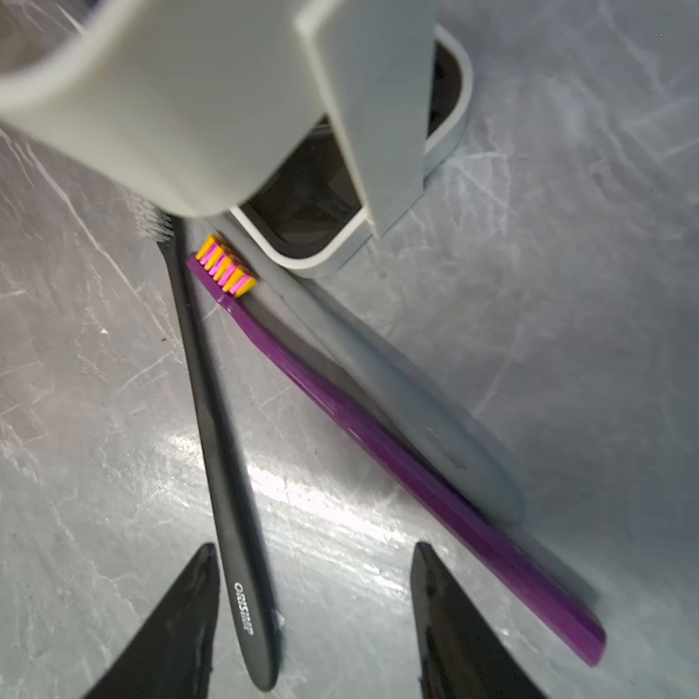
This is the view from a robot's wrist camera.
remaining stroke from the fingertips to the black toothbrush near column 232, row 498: 5 centimetres
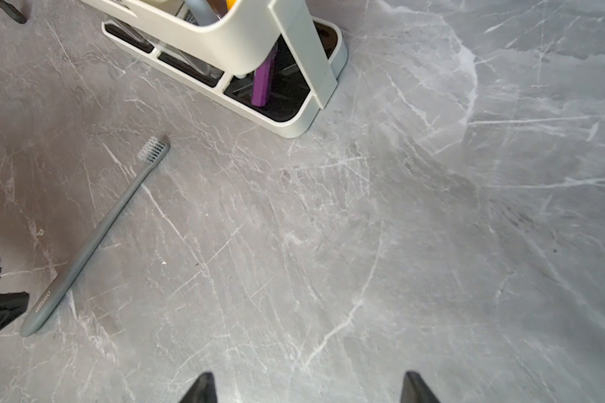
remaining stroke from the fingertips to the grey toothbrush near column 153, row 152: 21 centimetres
